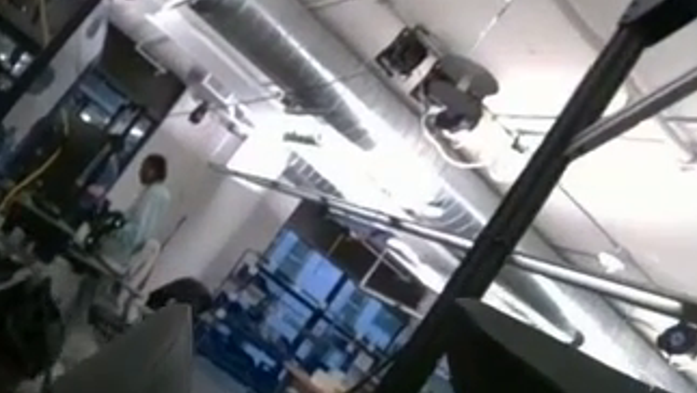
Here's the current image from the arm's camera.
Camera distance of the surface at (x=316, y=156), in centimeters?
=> 534.7 centimeters from the camera.
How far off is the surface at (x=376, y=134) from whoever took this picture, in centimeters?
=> Its depth is about 482.1 centimeters.
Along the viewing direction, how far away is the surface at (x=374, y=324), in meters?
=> It's about 5.257 meters away.
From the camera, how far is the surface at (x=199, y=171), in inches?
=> Approximately 200.7 inches.
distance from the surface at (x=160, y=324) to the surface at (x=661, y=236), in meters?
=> Roughly 4.735 meters.
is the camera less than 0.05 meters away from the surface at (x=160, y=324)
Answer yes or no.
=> no
